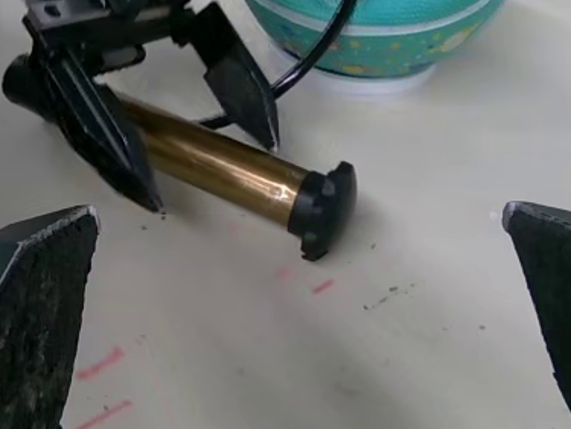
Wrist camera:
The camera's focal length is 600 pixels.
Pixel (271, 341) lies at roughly 0.249 m from the camera.
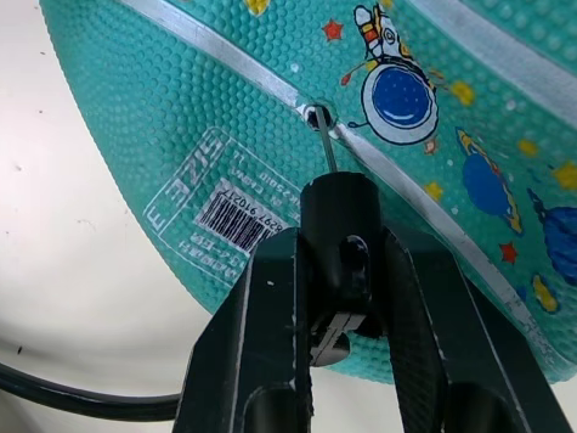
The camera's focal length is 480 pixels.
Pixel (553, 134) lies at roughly 0.071 m from the camera.
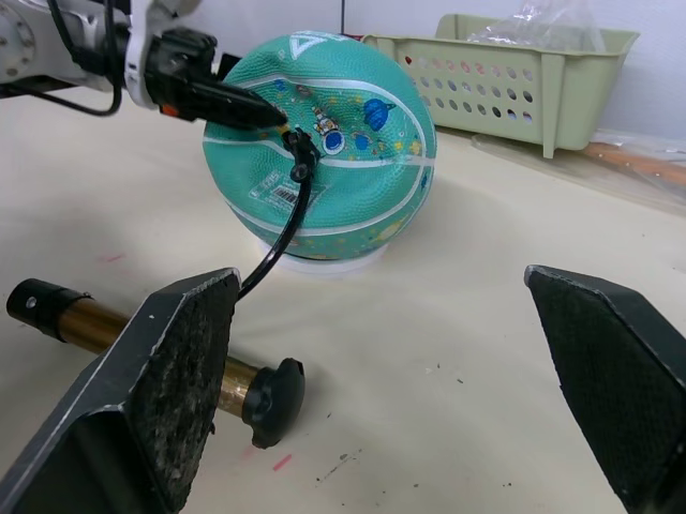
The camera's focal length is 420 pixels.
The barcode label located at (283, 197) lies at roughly 0.291 m from the camera.
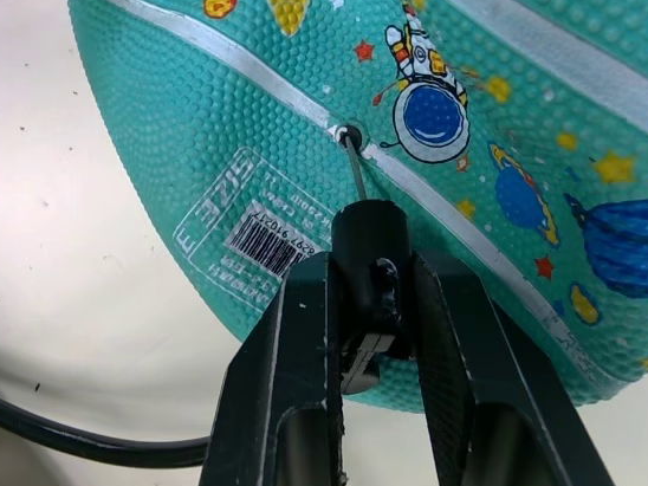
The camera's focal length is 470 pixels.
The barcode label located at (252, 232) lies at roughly 0.121 m from the camera.
